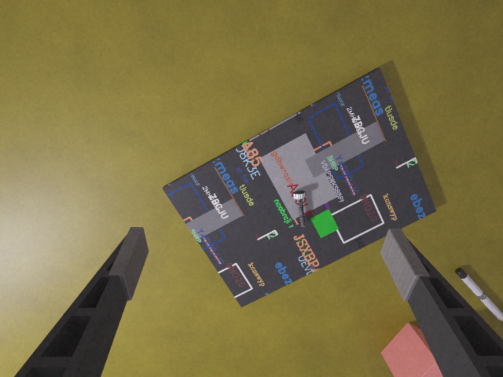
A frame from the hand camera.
- fingertip-to-block at column 410, row 354 lateral offset: 166 mm right
- the pen at column 479, row 293 camera distance: 346 mm
- fingertip plane to the block at column 410, row 354: 72 mm
- the pen at column 479, row 293 side relative to gripper (left/right): right
